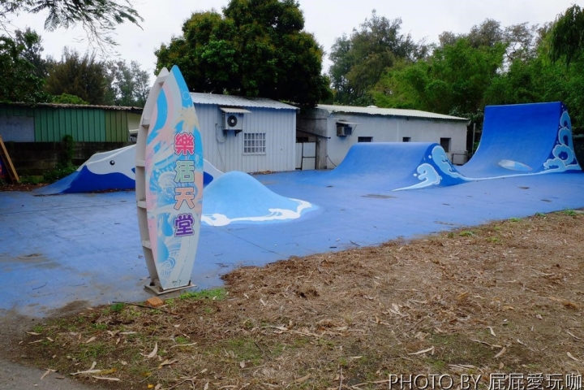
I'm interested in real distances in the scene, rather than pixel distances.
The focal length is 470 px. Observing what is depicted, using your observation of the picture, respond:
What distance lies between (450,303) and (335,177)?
11109mm

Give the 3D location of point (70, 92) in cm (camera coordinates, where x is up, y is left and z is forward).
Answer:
(664, 1429, 3031)

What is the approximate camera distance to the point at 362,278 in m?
4.66

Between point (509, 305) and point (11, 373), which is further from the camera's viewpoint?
point (509, 305)

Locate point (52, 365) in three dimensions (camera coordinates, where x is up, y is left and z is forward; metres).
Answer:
(-1.06, 1.49, 2.92)

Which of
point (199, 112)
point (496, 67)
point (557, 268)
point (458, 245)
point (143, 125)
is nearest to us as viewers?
point (143, 125)

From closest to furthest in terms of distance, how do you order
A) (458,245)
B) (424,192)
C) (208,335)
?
1. (208,335)
2. (458,245)
3. (424,192)

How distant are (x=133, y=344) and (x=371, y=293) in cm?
208

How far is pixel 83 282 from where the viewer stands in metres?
4.54

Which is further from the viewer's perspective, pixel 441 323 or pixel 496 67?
pixel 496 67

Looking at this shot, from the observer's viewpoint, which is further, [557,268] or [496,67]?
[496,67]

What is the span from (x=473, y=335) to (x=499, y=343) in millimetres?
177

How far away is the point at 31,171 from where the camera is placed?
13789mm

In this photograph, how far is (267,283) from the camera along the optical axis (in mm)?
4465

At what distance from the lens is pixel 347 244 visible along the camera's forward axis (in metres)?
6.30

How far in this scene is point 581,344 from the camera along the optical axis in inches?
125

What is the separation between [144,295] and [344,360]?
2046 millimetres

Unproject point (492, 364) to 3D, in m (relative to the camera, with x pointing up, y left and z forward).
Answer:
(-1.05, -1.25, 2.92)

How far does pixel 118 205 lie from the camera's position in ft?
31.3

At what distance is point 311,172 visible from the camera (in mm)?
17688

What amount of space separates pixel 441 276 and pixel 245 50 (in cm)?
1490

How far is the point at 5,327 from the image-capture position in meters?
3.48

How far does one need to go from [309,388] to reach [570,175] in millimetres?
16825
